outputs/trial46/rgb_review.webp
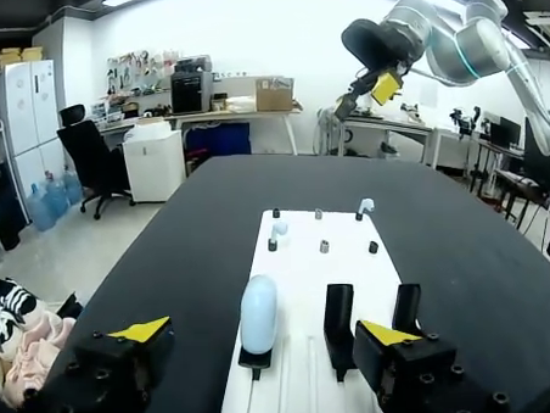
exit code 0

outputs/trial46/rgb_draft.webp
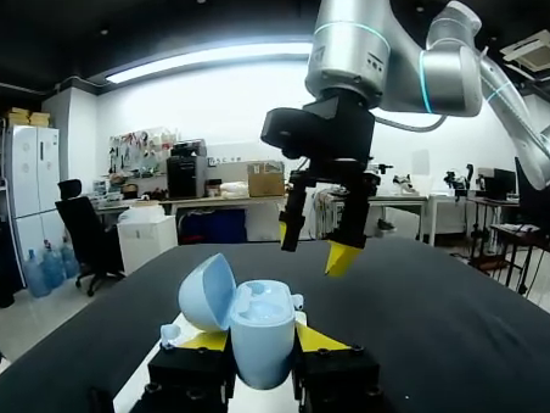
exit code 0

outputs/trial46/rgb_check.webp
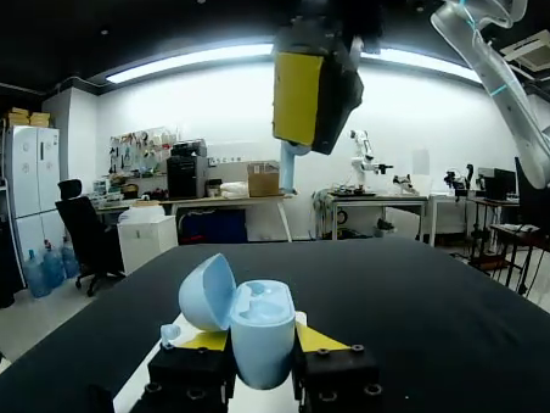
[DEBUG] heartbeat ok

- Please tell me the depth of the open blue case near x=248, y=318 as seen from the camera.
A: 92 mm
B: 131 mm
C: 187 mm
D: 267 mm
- A
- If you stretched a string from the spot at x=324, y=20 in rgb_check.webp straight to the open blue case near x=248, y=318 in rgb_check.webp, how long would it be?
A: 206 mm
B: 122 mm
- B
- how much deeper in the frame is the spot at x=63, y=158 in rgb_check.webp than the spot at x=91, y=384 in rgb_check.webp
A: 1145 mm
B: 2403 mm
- B
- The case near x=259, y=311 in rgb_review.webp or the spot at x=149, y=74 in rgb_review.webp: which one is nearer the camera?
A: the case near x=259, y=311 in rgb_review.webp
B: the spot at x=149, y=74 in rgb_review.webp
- A
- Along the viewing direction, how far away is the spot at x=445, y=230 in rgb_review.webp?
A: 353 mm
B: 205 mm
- A
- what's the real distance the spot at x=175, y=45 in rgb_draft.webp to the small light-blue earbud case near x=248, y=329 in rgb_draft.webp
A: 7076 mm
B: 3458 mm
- B
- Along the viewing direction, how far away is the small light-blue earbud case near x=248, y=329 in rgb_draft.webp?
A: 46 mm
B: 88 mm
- B
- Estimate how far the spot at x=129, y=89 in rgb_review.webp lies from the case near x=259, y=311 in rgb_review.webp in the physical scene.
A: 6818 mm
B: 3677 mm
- B
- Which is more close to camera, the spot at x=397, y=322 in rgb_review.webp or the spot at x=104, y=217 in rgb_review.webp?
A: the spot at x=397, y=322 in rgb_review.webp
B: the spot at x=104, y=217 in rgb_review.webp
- A
